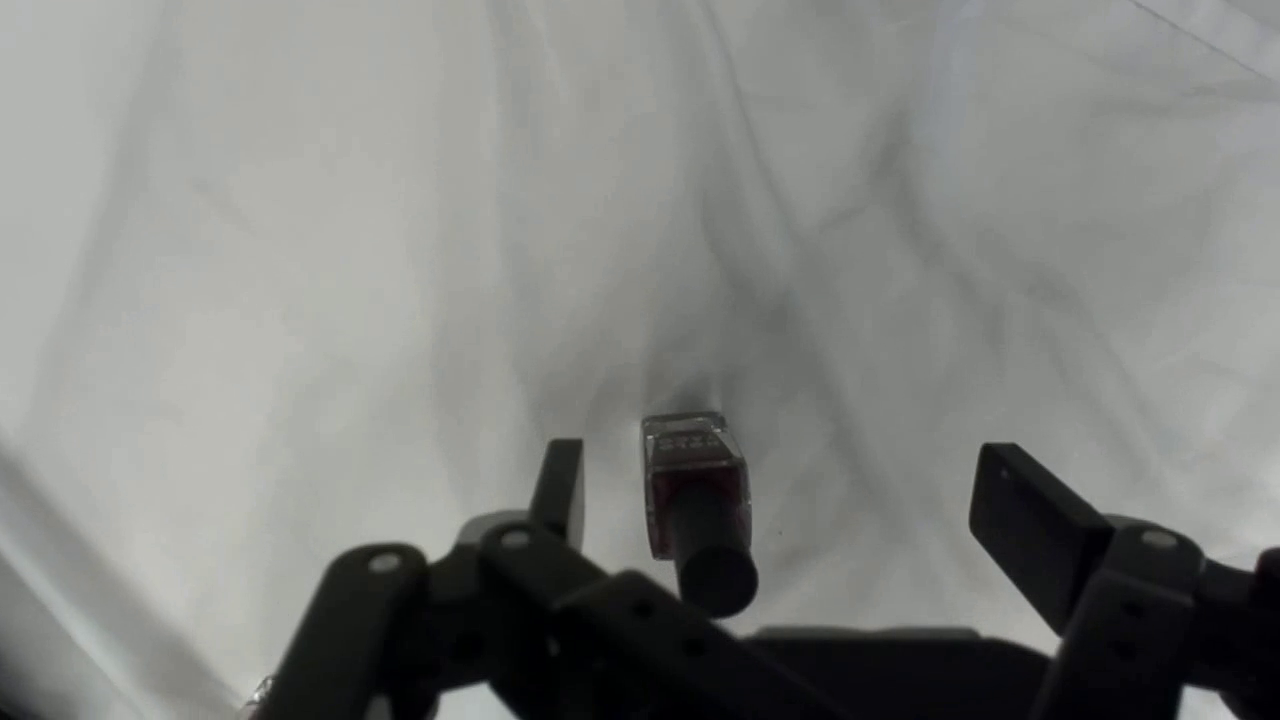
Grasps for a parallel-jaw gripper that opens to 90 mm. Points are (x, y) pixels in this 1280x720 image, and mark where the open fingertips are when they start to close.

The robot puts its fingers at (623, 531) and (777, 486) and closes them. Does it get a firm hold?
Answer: Yes

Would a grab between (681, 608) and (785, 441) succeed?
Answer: Yes

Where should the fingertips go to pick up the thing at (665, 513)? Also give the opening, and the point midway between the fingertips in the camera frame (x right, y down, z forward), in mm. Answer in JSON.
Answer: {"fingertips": [[625, 529], [777, 497]], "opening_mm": 39, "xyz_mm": [15, 38, 185]}

